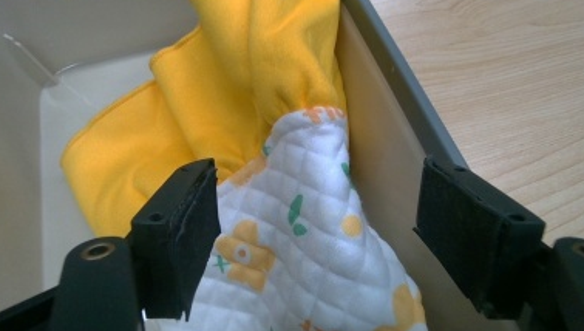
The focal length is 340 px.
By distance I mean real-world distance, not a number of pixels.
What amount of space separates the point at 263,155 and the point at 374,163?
0.175 feet

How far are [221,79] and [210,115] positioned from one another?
0.69 inches

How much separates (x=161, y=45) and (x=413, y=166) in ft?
0.63

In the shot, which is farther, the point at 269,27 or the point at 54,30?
the point at 54,30

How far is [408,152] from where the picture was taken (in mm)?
133

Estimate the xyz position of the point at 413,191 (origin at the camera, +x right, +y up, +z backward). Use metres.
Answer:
(0.046, -0.010, -0.130)

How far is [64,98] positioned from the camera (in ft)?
0.71

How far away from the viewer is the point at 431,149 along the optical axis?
12.1 cm

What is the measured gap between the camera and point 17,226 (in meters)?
0.17

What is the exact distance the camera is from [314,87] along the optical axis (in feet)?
0.37

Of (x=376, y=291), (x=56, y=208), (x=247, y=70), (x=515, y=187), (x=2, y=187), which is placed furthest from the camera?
(x=515, y=187)

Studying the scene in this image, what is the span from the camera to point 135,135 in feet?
0.57

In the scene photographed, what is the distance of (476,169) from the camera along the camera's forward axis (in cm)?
21.2

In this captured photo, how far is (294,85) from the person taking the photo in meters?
0.12

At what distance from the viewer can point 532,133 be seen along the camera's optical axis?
0.737 feet

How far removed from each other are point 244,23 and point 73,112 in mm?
150

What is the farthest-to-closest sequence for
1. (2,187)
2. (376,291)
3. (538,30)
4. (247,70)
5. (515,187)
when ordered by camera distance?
(538,30)
(515,187)
(2,187)
(247,70)
(376,291)

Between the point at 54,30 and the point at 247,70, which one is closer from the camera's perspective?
the point at 247,70

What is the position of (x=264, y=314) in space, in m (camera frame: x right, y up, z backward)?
(-0.011, -0.062, -0.140)

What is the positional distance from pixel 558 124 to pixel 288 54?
213 millimetres

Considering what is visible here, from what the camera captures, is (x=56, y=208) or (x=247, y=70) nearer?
(x=247, y=70)

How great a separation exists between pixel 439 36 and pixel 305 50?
0.19m

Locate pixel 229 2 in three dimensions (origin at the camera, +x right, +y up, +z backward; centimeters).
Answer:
(-2.5, 6.5, -13.2)
